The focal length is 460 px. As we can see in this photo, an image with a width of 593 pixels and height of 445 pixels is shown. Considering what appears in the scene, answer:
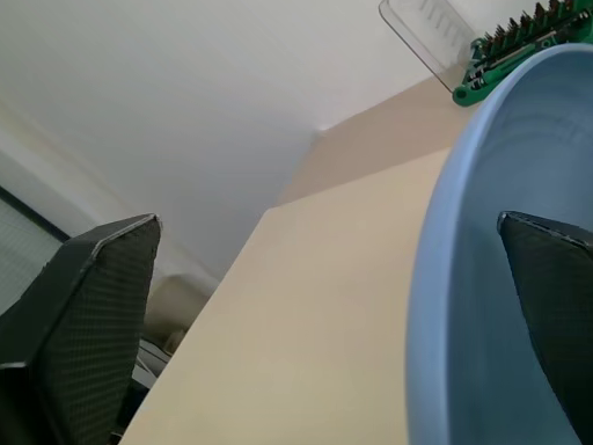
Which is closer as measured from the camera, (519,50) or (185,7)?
(519,50)

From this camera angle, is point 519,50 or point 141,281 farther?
point 519,50

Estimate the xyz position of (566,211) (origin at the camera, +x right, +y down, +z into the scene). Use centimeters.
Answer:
(8.5, -0.4, 14.5)

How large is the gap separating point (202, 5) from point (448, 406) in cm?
83.5

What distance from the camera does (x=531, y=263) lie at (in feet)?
0.292

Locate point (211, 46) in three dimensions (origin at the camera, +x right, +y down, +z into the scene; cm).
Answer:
(-15.9, -32.9, 83.8)

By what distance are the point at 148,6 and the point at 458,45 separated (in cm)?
55.6

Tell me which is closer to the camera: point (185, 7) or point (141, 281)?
point (141, 281)

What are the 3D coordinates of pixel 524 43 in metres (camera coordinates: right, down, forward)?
(0.265, -0.209, 0.527)

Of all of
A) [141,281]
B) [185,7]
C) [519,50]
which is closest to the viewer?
[141,281]

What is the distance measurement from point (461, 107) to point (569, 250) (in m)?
0.551

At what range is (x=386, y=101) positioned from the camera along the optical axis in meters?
0.776

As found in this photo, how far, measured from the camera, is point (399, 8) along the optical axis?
0.639 m

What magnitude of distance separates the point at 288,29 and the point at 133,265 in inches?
29.30

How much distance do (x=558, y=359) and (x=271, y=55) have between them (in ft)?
2.613

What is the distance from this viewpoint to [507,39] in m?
0.553

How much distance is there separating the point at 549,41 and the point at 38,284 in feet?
1.876

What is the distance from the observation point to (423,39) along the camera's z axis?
662 millimetres

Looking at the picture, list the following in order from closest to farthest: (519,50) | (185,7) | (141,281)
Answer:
(141,281) < (519,50) < (185,7)

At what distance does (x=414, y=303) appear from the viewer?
8.8cm

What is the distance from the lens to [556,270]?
81mm

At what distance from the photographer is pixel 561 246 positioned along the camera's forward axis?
0.258 ft

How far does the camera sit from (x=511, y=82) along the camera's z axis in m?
0.120
